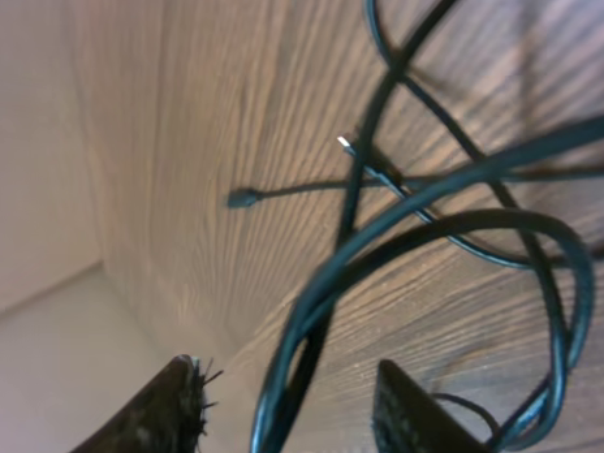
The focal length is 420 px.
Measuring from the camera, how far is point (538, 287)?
20.3cm

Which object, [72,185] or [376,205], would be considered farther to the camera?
[72,185]

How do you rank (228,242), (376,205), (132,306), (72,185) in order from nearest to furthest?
1. (376,205)
2. (228,242)
3. (72,185)
4. (132,306)

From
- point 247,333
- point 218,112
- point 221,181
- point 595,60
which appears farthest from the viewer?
point 247,333

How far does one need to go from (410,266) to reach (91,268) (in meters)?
0.921

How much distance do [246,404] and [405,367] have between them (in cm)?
42.5

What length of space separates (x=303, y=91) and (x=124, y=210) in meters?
0.476

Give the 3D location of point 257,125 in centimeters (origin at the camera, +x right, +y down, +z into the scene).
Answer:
(-3.2, -7.1, 29.7)

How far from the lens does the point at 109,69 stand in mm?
428

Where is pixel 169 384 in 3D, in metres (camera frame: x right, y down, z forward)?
(-0.024, 0.029, 0.077)

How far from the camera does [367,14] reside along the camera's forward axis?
0.197m

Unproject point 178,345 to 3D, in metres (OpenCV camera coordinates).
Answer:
(-0.237, 0.229, 0.807)

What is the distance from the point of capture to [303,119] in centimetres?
26.1

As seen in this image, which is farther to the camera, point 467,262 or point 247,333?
point 247,333

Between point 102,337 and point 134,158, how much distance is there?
24.70 inches

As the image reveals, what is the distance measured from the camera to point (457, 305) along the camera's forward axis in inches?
9.71

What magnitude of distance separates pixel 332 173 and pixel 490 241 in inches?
4.01

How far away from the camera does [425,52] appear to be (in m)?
0.186

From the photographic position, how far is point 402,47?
19.3cm

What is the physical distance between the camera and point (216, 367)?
2.260ft

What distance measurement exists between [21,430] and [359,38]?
989mm

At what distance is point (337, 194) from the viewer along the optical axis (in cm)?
27.3

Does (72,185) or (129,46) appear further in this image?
(72,185)
